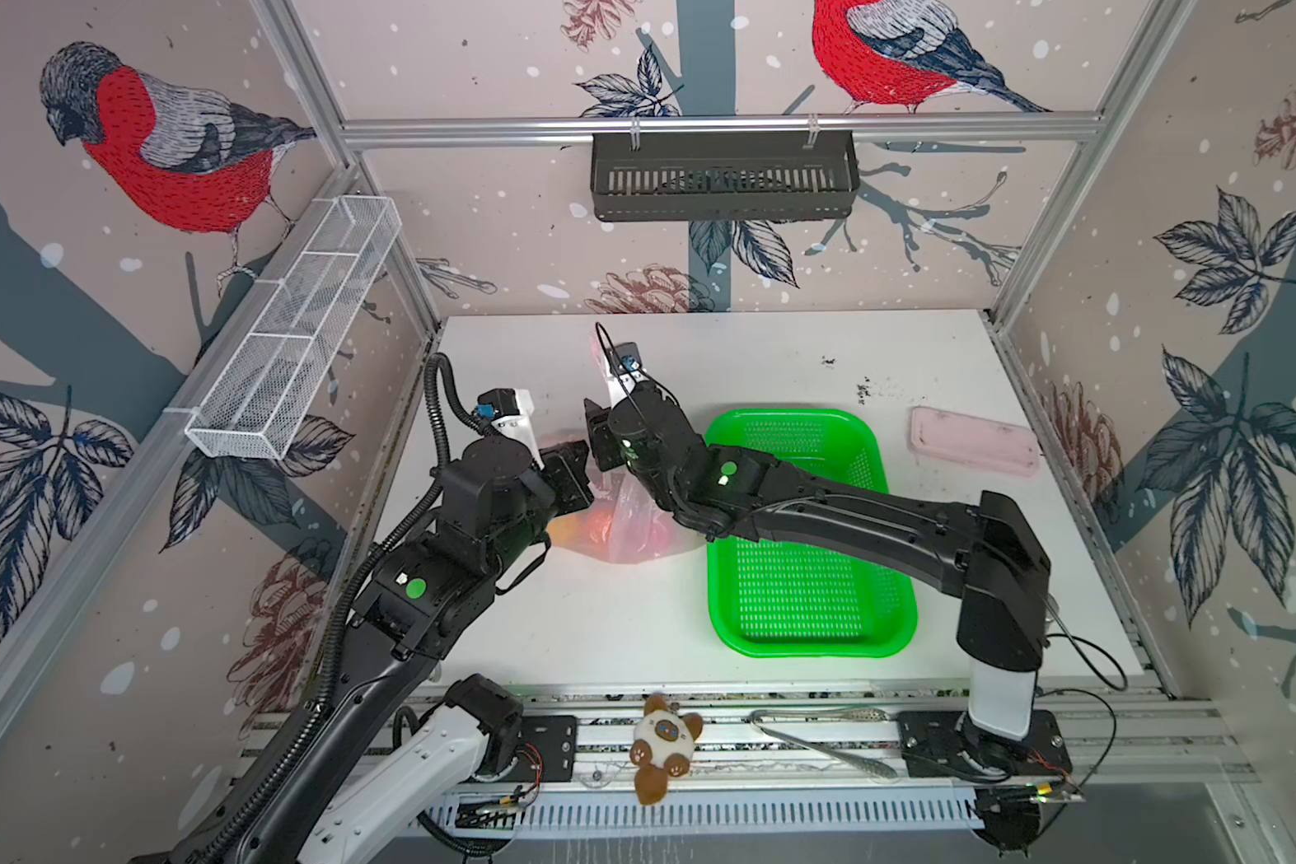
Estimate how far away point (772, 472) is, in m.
0.561
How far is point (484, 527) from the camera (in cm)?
49.7
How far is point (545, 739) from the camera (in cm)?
74.7
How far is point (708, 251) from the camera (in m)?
1.192
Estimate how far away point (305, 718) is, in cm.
42.0
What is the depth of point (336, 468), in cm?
97.2
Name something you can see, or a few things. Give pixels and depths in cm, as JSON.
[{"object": "white wire mesh shelf", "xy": [329, 271], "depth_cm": 88.9}, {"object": "metal tongs", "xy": [867, 715], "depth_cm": 77.1}, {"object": "brown white plush toy", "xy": [666, 738], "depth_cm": 72.6}, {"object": "black hanging wire basket", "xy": [626, 186], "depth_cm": 96.3}]
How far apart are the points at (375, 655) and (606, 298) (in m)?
0.901
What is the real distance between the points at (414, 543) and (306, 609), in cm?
53.4
